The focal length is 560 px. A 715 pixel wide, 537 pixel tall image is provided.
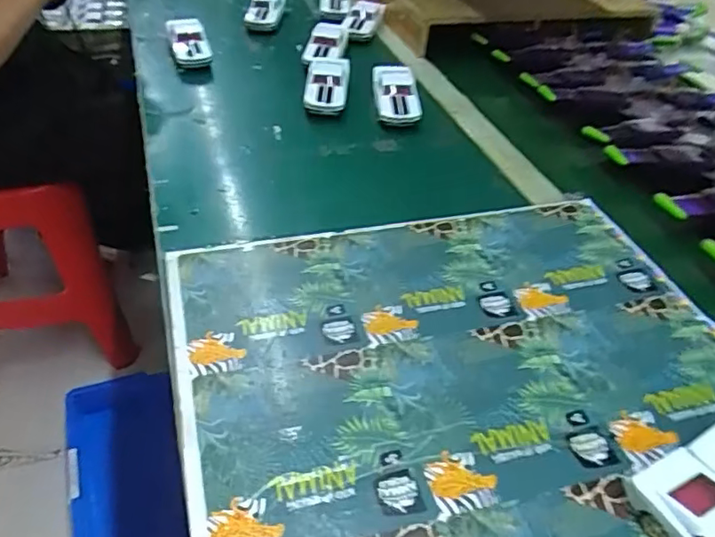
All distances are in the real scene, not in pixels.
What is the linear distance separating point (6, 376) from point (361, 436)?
1.281 metres

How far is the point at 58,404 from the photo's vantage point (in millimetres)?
1289

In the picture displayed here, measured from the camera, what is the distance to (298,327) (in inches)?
18.40

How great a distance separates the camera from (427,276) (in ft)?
1.717

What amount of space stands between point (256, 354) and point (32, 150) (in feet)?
2.682

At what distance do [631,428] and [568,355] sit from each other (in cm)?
7.1

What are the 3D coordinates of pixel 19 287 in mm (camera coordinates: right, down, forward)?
(-997, 57, 1572)

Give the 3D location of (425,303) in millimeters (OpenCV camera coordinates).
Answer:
(58, 31, 498)

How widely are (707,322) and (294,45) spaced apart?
671 millimetres

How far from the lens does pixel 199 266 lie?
0.515 m

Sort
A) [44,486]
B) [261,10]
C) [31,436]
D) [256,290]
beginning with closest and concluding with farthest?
[256,290]
[261,10]
[44,486]
[31,436]

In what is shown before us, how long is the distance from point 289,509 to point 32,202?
35.39 inches

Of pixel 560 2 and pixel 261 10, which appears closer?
pixel 261 10

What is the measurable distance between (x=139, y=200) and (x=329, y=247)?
67.6 centimetres

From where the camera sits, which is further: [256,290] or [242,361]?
[256,290]

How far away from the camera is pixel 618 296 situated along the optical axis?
0.526 m

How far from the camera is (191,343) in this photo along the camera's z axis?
44.3 centimetres

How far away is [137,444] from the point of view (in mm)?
1124

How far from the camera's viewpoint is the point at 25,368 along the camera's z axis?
1.328m

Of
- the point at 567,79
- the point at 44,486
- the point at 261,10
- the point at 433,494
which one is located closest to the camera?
the point at 433,494

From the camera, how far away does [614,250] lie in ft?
1.866

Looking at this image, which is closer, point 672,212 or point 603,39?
point 672,212

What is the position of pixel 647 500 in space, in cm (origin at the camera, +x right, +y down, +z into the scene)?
(17.8, 14.3, 36.1)
